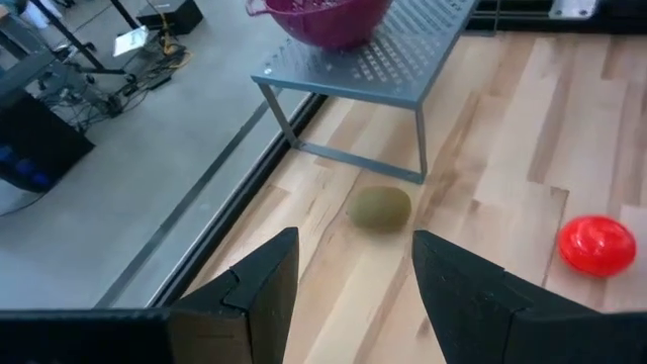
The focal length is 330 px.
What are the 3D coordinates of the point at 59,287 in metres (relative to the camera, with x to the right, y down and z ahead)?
(-1.370, 0.526, 1.659)

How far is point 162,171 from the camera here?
1967 millimetres

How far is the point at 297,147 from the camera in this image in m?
0.50

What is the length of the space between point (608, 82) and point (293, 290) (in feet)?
1.68

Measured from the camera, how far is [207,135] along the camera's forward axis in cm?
203.9

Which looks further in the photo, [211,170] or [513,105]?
[211,170]

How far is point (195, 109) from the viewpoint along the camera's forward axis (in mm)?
2253

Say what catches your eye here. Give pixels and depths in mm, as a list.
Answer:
- kiwi [380,208]: 353 mm
- rack [404,61]: 336 mm

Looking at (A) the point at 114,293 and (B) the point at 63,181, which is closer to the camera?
(A) the point at 114,293

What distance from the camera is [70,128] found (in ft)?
7.10

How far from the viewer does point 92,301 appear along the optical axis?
1.54 meters

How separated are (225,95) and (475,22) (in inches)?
77.92

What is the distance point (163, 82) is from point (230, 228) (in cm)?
261.2

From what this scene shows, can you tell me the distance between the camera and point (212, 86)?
236.5 cm

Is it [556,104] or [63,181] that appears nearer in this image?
[556,104]

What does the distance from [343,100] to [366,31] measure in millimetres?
192

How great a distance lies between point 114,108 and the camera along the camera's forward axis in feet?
8.10

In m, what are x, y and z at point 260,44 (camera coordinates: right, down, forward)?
(-0.510, -1.080, 2.517)
